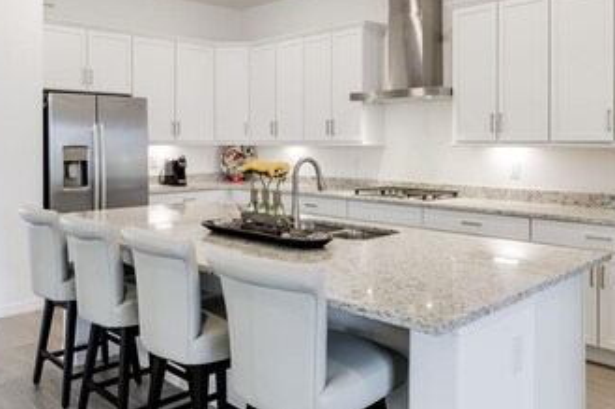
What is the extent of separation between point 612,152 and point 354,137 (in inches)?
82.5

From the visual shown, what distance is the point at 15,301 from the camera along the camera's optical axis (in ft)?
15.1

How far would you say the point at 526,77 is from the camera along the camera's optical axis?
13.1ft

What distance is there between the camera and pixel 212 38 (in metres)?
6.52

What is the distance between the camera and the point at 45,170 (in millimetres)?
4630

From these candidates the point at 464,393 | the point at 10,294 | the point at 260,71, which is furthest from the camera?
the point at 260,71

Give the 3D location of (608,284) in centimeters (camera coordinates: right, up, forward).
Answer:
(176, -46, 352)

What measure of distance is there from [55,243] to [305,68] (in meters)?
3.18

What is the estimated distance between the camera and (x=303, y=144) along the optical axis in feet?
18.7

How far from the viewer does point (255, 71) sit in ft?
19.7

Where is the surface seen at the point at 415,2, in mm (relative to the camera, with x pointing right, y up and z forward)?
(877, 1639, 4625)

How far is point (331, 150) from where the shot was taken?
583 centimetres

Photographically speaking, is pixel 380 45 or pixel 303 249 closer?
pixel 303 249

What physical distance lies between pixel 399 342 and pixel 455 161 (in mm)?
2922

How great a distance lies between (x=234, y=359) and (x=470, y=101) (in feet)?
10.0

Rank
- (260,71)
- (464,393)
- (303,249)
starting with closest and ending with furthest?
(464,393), (303,249), (260,71)

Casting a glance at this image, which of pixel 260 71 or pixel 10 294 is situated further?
pixel 260 71

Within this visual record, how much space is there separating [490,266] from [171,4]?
16.7ft

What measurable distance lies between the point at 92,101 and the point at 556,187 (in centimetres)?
369

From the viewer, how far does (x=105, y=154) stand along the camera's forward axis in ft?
16.0

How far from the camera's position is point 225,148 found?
6613 mm

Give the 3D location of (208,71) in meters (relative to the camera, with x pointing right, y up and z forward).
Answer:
(-1.04, 1.40, 6.03)
